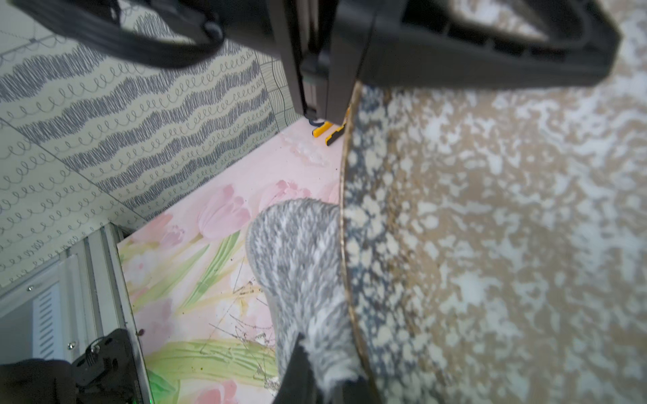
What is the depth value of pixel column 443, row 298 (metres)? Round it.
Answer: 0.07 metres
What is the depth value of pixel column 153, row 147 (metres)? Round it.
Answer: 0.41 metres
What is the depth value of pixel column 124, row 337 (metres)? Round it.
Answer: 0.31 metres
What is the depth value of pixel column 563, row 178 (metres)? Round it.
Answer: 0.07 metres
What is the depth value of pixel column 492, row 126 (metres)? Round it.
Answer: 0.08 metres
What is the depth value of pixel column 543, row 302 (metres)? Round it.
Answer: 0.07 metres
